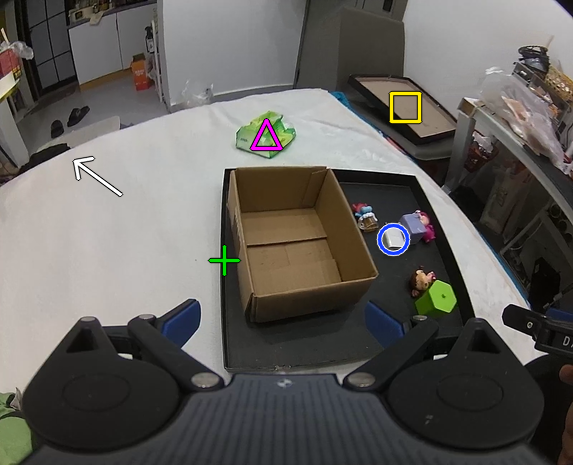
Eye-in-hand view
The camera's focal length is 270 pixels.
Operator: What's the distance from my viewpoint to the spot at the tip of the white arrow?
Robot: 52.5 centimeters
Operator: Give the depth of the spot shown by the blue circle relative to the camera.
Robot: 44.7 centimeters
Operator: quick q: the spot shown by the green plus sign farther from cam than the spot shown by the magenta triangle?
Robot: No
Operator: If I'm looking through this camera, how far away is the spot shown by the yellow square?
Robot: 83.8 centimeters
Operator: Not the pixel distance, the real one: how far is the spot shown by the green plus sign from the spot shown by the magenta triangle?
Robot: 34.1 centimeters
